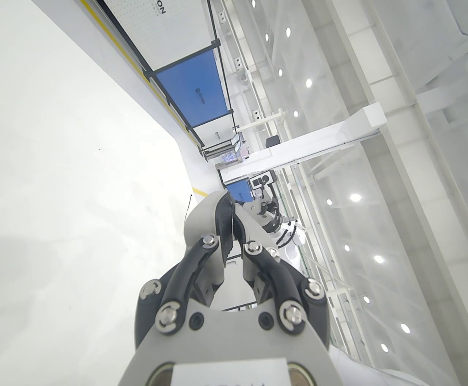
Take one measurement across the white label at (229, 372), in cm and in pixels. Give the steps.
Physical size ~ 3.3 cm
Opposite edges: (173, 372), (287, 372)
Apparent size = 287 - 173 = 114 px
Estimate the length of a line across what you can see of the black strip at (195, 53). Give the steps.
Physical size ~ 84.3 cm
Opposite edges: (153, 75), (219, 41)
Apparent size = sqrt((219 - 153)**2 + (75 - 41)**2) = 74 px
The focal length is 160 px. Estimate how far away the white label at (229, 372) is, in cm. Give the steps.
Depth = focal length * physical size / apparent size = 160 * 3.3 / 114 = 4.6 cm
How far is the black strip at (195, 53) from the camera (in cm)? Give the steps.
Depth = focal length * physical size / apparent size = 160 * 84.3 / 74 = 182.3 cm
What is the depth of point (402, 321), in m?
2.96
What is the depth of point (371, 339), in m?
3.69
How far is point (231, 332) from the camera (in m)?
0.06
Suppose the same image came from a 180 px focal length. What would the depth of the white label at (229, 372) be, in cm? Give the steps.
Depth = focal length * physical size / apparent size = 180 * 3.3 / 114 = 5.2 cm
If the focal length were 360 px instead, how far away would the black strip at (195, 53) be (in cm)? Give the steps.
Depth = focal length * physical size / apparent size = 360 * 84.3 / 74 = 410.1 cm
